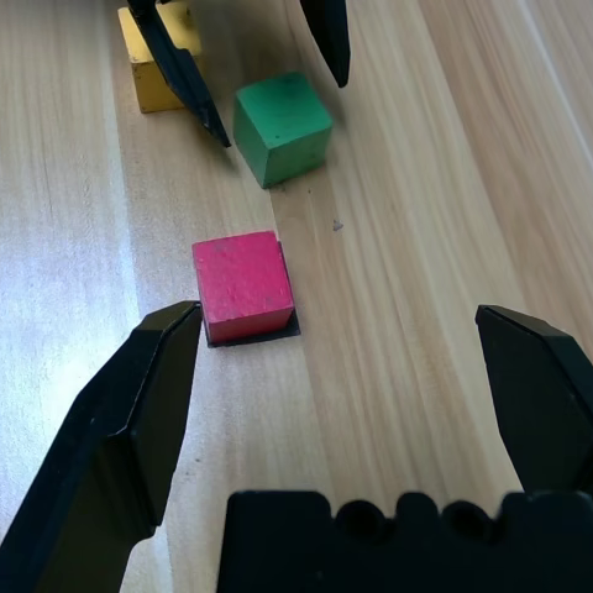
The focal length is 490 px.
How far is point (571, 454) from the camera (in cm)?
8.7
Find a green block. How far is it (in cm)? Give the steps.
Location: (282, 120)
Endpoints: (261, 81), (302, 173)
Size in the image = sqrt((302 - 261)**2 + (173 - 81)**2) = 101 px
True size ~ 5.4 cm
Distance = focal length * true size / size in the image = 490 * 5.4 / 101 = 26.2 cm
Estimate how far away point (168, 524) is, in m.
0.218
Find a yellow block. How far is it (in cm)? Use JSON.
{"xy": [155, 98], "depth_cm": 28.2}
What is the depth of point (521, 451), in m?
0.105
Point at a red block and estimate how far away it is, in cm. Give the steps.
Location: (240, 271)
Endpoints: (201, 294), (288, 278)
Size in the image = sqrt((288 - 201)**2 + (294 - 278)**2) = 88 px
True size ~ 4.0 cm
Distance = focal length * true size / size in the image = 490 * 4.0 / 88 = 22.3 cm
